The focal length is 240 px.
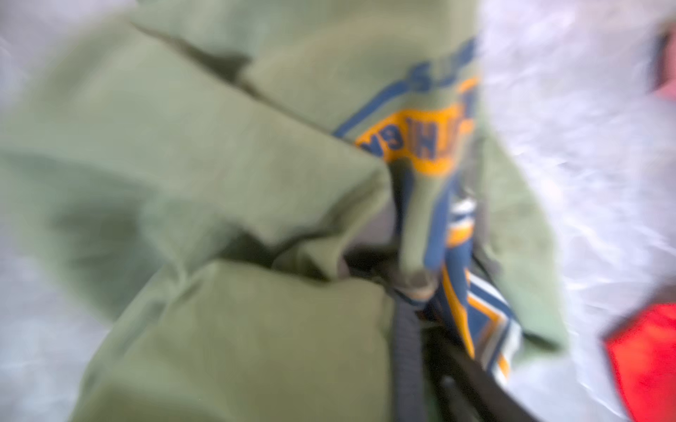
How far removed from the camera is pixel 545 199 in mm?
153

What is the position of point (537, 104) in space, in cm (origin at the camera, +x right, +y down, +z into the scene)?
(13.8, -6.7, 16.1)

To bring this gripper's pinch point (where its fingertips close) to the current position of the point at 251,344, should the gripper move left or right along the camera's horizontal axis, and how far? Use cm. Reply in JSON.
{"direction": "left", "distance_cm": 1.8}

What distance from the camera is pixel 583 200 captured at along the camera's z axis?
0.156m

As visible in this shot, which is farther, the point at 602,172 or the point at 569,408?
the point at 602,172

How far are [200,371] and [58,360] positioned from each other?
0.120 metres

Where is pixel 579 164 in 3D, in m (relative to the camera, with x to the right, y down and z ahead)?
(0.164, -0.028, 0.159)

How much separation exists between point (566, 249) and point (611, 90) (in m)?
0.119

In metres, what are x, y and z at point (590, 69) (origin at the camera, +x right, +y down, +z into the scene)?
(0.184, -0.094, 0.170)

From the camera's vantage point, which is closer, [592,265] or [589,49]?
[592,265]

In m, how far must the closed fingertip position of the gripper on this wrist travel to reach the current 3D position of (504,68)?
0.195

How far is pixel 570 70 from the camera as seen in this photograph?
168 mm

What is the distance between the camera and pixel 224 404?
0.048 metres

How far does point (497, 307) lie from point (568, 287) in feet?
0.336

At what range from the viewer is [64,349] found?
4.31 inches

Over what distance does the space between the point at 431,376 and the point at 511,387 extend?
94 mm

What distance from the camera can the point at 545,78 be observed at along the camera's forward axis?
6.48 inches

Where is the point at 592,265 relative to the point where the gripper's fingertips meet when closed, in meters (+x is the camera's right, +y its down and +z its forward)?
(0.165, -0.017, 0.057)

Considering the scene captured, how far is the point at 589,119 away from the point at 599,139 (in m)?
0.015

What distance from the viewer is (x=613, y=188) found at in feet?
0.526

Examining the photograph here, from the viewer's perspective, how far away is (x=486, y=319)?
0.088 metres

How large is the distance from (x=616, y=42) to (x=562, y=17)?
4.6 cm

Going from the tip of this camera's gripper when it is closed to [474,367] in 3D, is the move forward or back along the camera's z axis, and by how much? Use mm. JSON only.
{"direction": "back", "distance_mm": 29}

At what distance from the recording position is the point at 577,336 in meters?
0.144
